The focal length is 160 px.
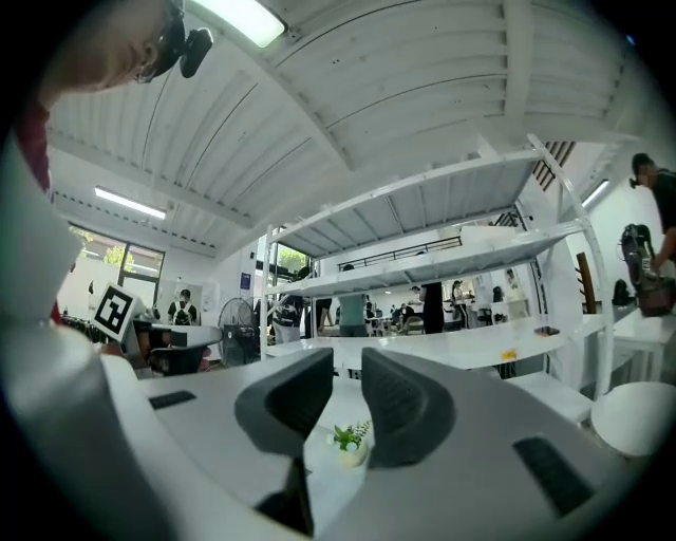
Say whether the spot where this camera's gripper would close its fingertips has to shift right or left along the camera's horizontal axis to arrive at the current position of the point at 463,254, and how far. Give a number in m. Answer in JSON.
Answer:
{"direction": "right", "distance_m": 0.483}

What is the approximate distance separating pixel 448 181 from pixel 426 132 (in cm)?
118.8

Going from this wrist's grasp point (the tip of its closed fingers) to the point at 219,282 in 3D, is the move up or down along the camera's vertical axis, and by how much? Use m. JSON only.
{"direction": "down", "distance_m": 0.321}

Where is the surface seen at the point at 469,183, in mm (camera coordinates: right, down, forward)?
(714, -484, 701)

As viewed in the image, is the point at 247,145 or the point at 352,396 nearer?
the point at 352,396

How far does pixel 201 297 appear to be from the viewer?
8.989 ft

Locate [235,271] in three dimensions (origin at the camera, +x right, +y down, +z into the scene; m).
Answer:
(-3.072, 0.082, 3.957)

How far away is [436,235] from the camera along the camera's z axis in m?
5.995

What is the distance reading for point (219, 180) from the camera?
1645 mm

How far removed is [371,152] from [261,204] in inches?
70.77

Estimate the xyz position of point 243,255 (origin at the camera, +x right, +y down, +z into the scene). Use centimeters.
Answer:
(-302.1, -38.9, 429.1)

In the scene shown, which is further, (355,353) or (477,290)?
(477,290)

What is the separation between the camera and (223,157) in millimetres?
1360

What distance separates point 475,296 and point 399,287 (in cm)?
448.1

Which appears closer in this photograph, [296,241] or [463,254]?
[463,254]

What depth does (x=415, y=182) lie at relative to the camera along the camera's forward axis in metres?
0.709

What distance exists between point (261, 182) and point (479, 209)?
2427mm

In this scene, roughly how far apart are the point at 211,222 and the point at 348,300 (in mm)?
2975

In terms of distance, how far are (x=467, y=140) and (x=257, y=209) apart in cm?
301.0

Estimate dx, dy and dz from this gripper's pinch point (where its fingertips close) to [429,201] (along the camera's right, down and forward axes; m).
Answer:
(0.548, -0.478, 0.789)

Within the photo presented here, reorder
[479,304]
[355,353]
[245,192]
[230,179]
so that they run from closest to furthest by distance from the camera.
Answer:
[355,353] → [230,179] → [245,192] → [479,304]

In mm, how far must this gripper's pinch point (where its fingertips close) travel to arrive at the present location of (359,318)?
1846

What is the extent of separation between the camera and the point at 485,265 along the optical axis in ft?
2.758

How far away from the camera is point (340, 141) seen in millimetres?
1422

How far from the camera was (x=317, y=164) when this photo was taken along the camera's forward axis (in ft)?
5.608

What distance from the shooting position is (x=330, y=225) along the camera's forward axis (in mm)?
1144

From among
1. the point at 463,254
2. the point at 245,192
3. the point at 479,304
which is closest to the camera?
the point at 463,254
